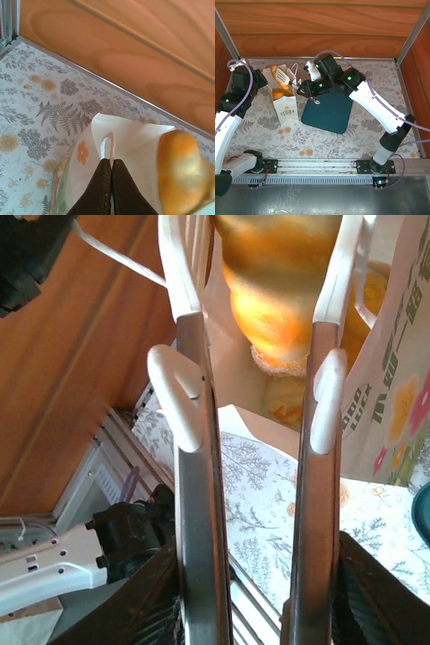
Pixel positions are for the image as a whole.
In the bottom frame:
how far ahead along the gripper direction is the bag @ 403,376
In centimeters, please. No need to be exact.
approximately 15 centimeters
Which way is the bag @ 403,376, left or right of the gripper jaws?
right
